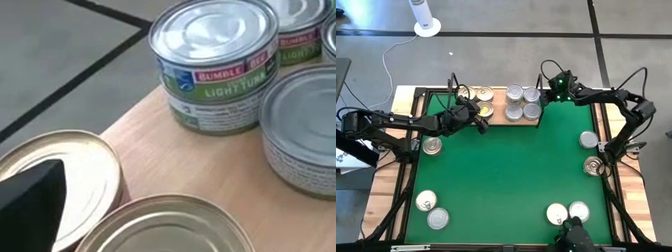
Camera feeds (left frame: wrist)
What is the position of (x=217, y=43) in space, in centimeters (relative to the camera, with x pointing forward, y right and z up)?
(26.2, 3.1, 5.3)

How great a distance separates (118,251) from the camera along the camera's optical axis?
19.6 cm

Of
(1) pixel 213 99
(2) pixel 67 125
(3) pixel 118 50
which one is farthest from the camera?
(3) pixel 118 50

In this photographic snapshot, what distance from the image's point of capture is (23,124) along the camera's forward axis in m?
1.792

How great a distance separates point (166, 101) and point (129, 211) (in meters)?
0.136

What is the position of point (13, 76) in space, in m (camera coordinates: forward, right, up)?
(2.078, -0.759, 0.246)

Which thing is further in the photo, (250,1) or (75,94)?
(75,94)

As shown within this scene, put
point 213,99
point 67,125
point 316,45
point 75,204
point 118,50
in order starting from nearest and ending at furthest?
point 75,204 → point 213,99 → point 316,45 → point 67,125 → point 118,50

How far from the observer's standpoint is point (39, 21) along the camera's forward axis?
2.459 meters

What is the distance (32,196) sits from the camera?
89 millimetres

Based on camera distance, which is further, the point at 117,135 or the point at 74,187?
the point at 117,135

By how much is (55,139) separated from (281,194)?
0.141 meters

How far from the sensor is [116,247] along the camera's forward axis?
198 mm

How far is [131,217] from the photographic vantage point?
0.209 m

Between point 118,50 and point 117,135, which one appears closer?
point 117,135

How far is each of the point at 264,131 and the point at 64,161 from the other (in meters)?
0.118

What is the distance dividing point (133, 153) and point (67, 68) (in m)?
1.817

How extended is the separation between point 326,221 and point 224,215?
68 mm

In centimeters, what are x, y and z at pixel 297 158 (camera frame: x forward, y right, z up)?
(22.7, 7.2, -1.8)

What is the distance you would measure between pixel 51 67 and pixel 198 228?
1981mm

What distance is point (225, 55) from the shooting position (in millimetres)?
250

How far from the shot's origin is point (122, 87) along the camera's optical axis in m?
1.825

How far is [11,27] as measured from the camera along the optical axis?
8.103 feet
